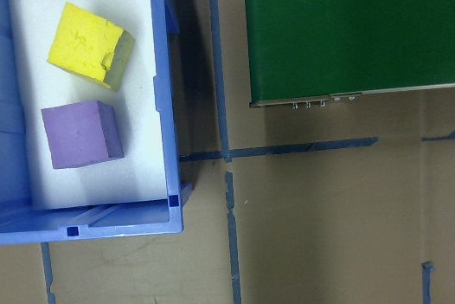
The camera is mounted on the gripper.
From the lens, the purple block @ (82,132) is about 16 inches away.
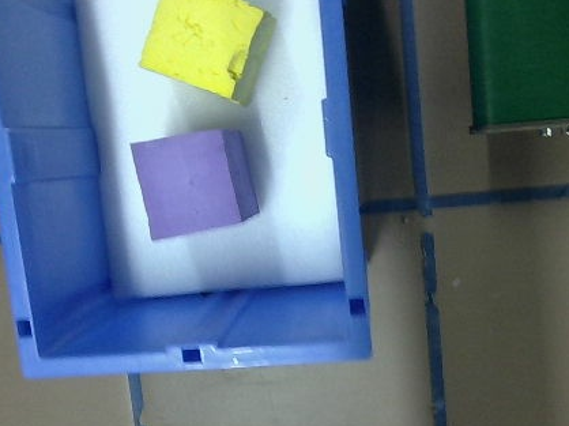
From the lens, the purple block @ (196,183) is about 15 inches away.
